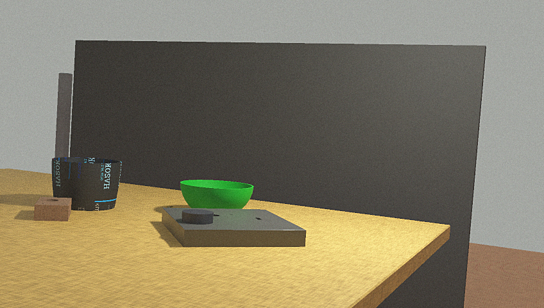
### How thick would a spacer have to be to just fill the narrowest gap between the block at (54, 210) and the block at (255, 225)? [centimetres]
15.1

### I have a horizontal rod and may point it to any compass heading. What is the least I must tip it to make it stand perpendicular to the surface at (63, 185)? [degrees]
6

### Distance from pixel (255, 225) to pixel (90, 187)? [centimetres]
35.2

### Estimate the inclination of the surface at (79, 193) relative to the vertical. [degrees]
7

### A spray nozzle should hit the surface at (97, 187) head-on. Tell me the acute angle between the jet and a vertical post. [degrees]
84

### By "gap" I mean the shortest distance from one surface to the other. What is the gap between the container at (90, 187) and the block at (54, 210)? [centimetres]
2.1

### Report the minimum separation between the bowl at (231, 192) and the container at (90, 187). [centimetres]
11.5

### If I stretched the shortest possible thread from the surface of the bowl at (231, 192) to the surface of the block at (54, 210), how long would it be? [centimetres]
19.5

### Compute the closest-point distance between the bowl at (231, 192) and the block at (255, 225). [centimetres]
3.0

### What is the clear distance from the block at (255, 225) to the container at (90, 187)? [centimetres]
14.3

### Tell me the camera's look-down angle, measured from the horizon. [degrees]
3

